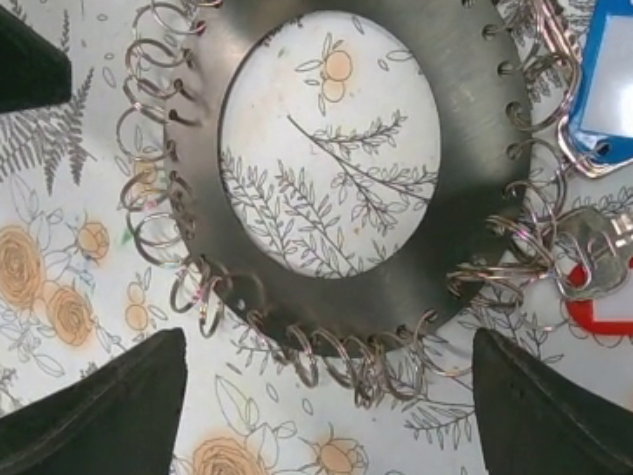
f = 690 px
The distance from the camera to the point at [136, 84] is 27.0 centimetres.
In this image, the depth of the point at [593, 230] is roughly 18.5 centimetres.
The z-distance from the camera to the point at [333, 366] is 23.5 centimetres.
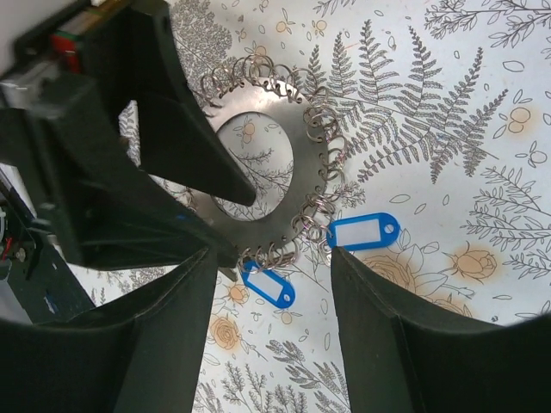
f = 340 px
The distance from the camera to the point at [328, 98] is 23.6 centimetres.
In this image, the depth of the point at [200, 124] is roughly 18.6 centimetres.
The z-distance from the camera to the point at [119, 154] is 12.9 centimetres.
